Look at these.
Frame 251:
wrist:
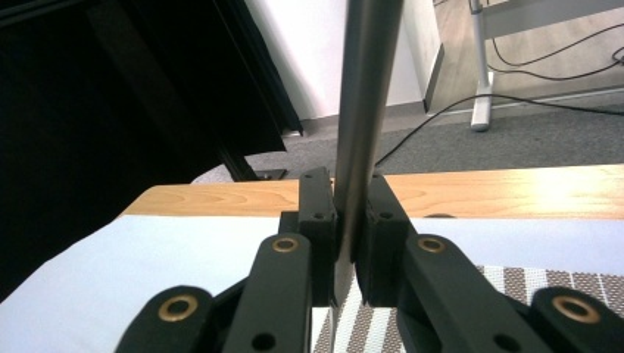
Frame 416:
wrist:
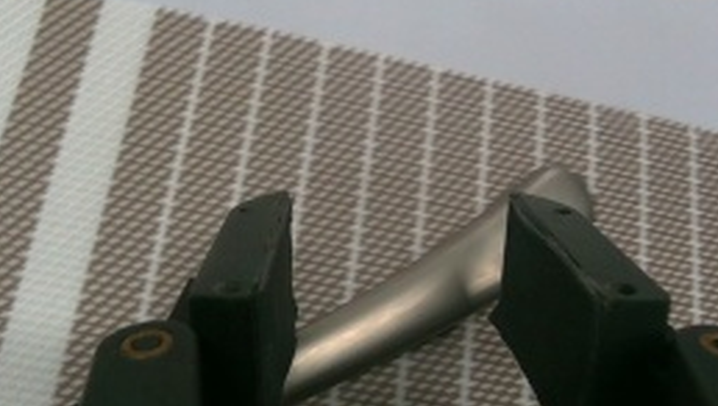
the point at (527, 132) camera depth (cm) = 13.9
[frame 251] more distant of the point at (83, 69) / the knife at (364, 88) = point at (83, 69)
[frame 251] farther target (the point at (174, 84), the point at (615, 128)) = point at (174, 84)
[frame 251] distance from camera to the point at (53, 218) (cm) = 106.4
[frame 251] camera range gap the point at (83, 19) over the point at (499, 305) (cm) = 114.1
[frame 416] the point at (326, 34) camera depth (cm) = 13.7
